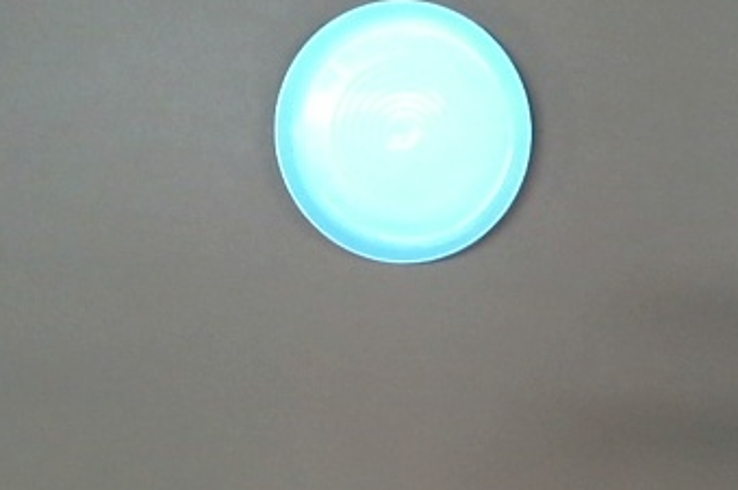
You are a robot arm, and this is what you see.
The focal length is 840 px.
1. Do you know how wide the blue plate at x=404, y=118 is? Tell me briefly.
In reality, the blue plate at x=404, y=118 is 7.2 inches wide.
2. what depth is the blue plate at x=404, y=118 at
Answer in a sentence.
From the look of it, the blue plate at x=404, y=118 is 23.8 inches from the camera.
